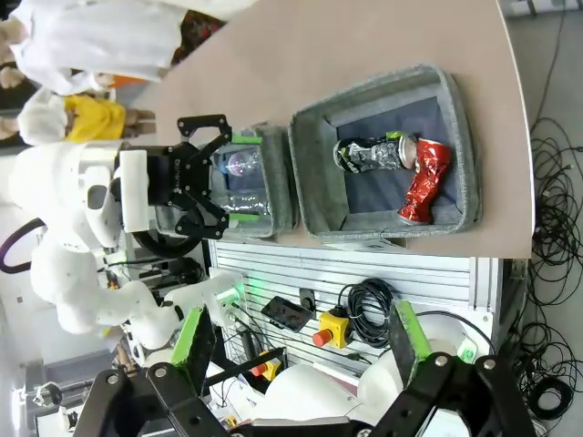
Prompt: What's the depth of the point at (x=546, y=370) in this frame? Round it.
Response: about 38 inches

Prompt: I need to know which of the point at (x=455, y=185) and the worktop located at (x=364, y=46) is farther from the camera.
Response: the worktop located at (x=364, y=46)

Prompt: Work out whether the point at (x=479, y=351) or the point at (x=324, y=377) is the more distant one.
Response: the point at (x=479, y=351)

Prompt: Which one's nearer, the point at (x=340, y=19) or the point at (x=40, y=141)?
Response: the point at (x=340, y=19)

Prompt: The point at (x=387, y=122) is less than 30 inches from camera, true?
Response: yes

